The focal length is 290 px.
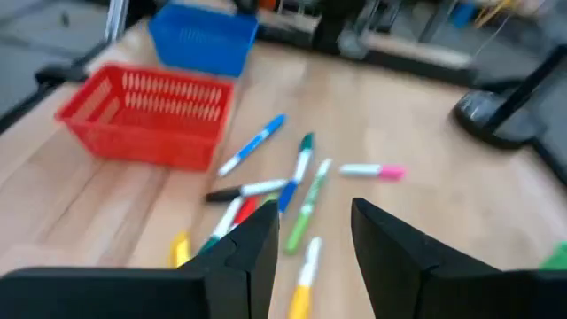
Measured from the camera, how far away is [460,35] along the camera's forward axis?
3.459 meters

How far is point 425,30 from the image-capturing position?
2271 millimetres

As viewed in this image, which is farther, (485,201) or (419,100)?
(419,100)

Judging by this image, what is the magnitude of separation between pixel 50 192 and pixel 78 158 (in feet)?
0.152

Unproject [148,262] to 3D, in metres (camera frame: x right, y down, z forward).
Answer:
(-0.116, 0.087, 0.240)

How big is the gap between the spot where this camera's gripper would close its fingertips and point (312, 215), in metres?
0.200

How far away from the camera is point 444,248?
0.066 metres

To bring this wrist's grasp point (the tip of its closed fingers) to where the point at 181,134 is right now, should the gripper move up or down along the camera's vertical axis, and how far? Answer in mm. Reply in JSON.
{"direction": "up", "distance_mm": 51}

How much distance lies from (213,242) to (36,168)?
19.7 cm

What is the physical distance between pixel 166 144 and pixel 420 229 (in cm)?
28.5

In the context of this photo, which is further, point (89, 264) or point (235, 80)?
point (235, 80)

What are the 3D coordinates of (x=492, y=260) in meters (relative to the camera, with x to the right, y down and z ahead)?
(0.225, 0.109, 0.307)

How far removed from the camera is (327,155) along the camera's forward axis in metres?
0.374

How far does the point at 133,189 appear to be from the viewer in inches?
11.25

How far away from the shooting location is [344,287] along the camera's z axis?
257 millimetres

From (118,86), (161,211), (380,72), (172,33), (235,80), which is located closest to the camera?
(161,211)

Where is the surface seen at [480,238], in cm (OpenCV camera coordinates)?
(22.5, 9.0, 32.6)

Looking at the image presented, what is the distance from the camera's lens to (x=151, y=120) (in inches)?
14.08

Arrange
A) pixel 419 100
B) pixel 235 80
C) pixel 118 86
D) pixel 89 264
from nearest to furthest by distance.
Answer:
1. pixel 89 264
2. pixel 118 86
3. pixel 235 80
4. pixel 419 100

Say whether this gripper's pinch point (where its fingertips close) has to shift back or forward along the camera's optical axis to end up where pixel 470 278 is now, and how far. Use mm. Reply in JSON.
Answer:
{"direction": "back", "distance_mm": 63}

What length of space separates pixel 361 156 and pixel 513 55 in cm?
408.1

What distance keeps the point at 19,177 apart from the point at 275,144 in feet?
0.865

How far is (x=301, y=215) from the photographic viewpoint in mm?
293

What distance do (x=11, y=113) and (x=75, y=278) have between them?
1.362 feet

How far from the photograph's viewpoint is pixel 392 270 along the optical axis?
7.2 cm

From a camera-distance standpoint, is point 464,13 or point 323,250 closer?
point 323,250

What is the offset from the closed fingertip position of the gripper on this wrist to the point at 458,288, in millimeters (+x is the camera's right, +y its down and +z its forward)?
(20, 4, -60)
